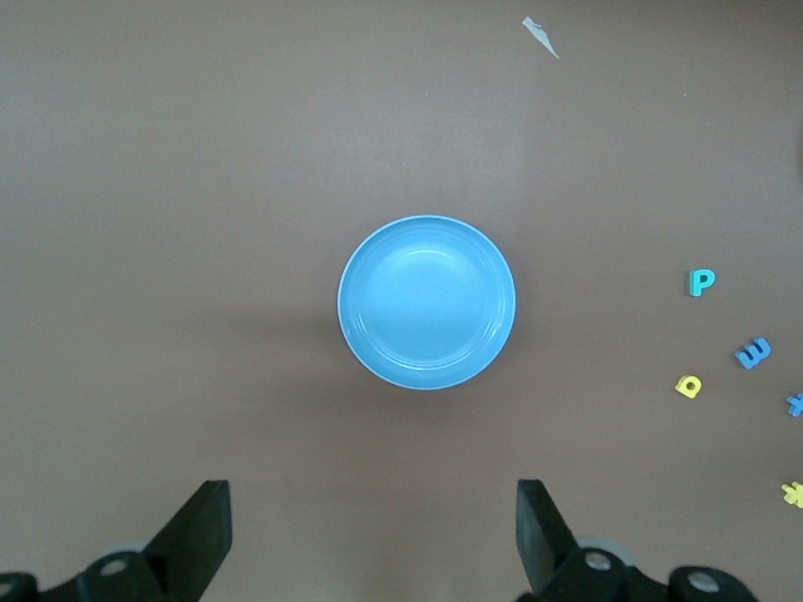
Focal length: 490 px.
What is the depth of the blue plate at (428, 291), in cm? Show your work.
True span ≈ 19.7 cm
Edges: (338, 302), (515, 302)
Apparent span = 515 − 338 = 177 px
Distance = focal length × true span ÷ apparent span = 490 × 19.7 ÷ 177 = 54.5 cm
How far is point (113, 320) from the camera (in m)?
0.563
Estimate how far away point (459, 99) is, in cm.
52.9
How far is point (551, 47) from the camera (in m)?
0.522
